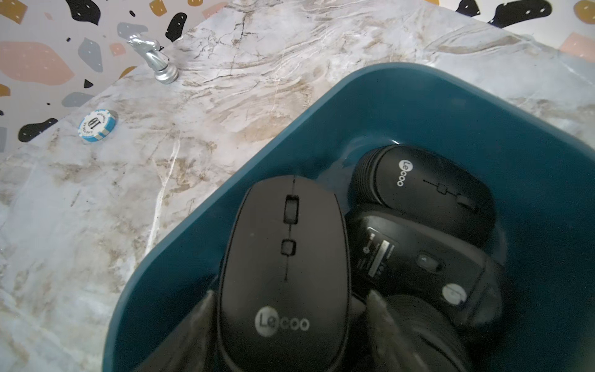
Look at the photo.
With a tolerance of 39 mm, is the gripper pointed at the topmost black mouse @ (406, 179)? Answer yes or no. No
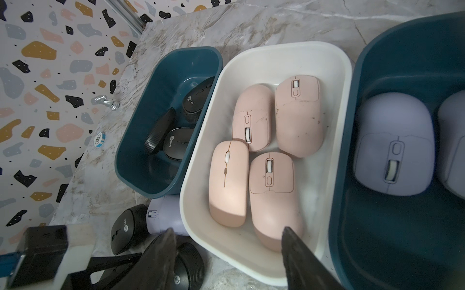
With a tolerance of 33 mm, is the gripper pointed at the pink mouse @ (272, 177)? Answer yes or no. No
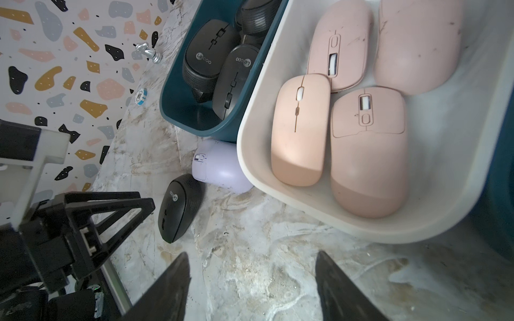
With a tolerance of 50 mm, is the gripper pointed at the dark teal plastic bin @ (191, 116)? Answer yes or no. No
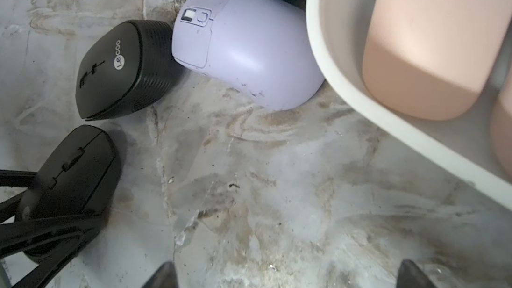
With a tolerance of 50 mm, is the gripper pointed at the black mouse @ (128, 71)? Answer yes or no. No
